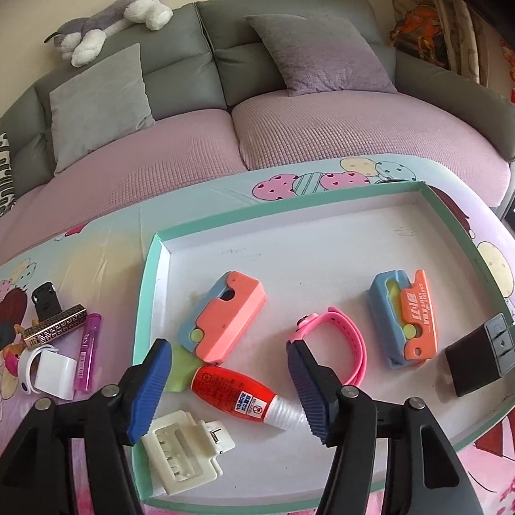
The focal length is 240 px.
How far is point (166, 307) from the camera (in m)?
0.21
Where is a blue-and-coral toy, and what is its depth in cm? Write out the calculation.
Location: (223, 317)
Opposite edges: (194, 354), (250, 277)
Size in the image = √((250 - 194)² + (354 - 277)²) = 95 px
True size ≈ 6.9 cm
Distance from the camera = focal length · true size / size in the image = 240 · 6.9 / 95 = 17.4 cm
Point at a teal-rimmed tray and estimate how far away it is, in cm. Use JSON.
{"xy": [148, 277], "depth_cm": 20.5}
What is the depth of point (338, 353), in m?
0.15
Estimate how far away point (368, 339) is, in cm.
14.9
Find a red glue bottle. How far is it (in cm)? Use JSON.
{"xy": [239, 390], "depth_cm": 13.7}
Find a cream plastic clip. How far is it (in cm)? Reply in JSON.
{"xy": [184, 452], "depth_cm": 12.1}
